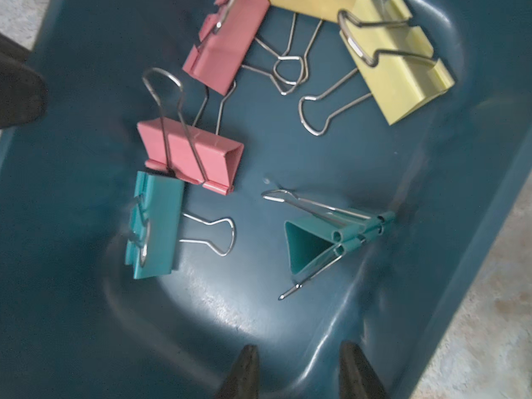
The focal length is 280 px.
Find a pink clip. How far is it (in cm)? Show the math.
Location: (231, 26)
Edges: (205, 19), (252, 41)
Size in pixels = sqrt((252 - 205)^2 + (41 - 19)^2) = 52 px
Real size: about 2.6 cm
Distance from the camera = focal length * real size / size in pixels = 280 * 2.6 / 52 = 14.0 cm
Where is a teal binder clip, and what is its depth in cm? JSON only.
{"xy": [323, 236], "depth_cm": 11.2}
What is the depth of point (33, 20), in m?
0.18
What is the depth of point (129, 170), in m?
0.15
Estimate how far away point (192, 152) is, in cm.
14.2
